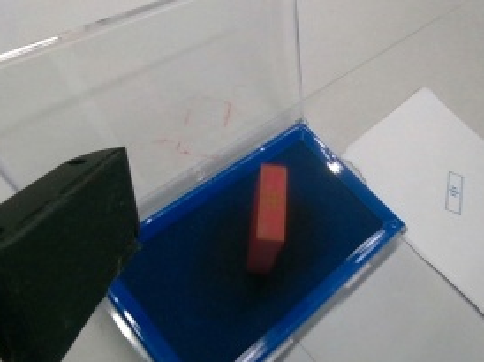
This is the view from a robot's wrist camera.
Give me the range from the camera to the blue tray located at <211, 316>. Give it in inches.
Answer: That's 6 in.
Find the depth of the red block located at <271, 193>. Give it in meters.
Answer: It's 0.15 m away.
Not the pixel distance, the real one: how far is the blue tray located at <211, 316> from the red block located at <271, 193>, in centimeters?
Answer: Estimated: 6 cm.
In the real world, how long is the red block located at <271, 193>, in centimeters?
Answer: I'd say 5 cm.
